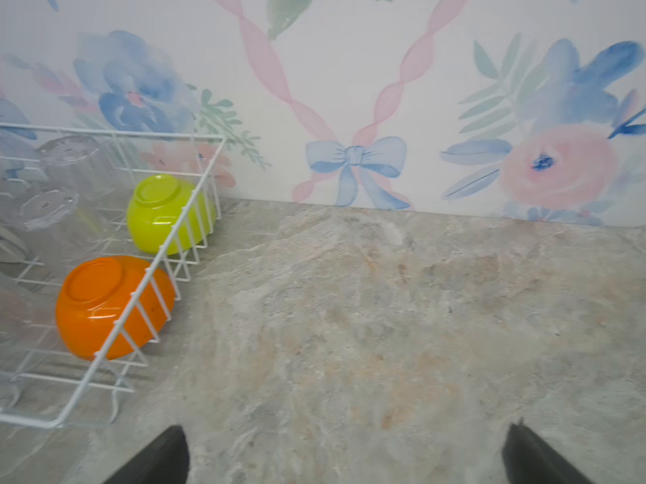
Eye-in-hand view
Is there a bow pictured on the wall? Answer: Yes, there is.
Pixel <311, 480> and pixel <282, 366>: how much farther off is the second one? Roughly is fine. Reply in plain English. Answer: Depth difference is 70 mm.
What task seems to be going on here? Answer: Handling dishes at a drying rack
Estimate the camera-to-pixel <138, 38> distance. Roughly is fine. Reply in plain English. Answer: I'd say 416 mm.
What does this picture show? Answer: A white wire rack holding upside-down bowls and clear cups sits on a stone-patterned counter in front of a floral wall.
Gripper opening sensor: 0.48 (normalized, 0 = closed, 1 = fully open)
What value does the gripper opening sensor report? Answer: The gripper opening sensor reads 0.48.
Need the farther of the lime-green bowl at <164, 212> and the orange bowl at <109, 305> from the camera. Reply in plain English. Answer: The lime-green bowl is the farther one.
